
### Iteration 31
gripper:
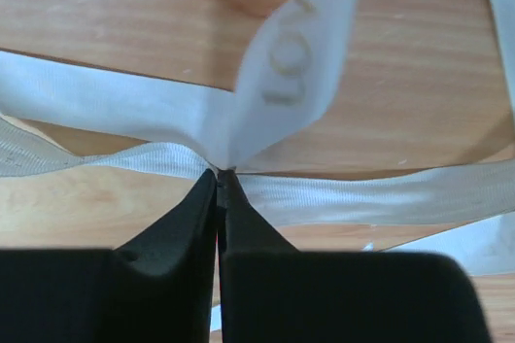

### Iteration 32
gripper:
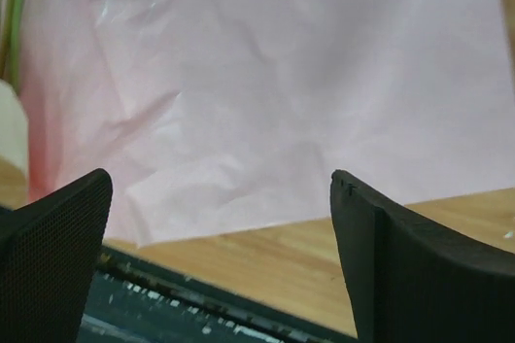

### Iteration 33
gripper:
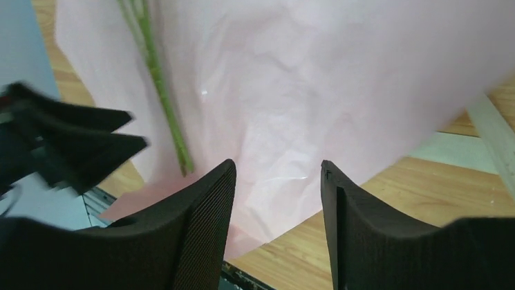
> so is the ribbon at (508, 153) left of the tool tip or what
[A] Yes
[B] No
B
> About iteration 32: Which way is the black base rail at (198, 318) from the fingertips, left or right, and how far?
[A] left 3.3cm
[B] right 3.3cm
A
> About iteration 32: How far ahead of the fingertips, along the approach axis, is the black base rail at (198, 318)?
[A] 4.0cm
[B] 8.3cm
A
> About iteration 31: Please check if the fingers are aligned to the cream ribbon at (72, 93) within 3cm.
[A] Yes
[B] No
B
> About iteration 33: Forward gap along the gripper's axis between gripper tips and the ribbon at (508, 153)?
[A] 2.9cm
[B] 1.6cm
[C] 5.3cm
A
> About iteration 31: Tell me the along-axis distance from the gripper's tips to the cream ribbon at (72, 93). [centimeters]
0.9cm
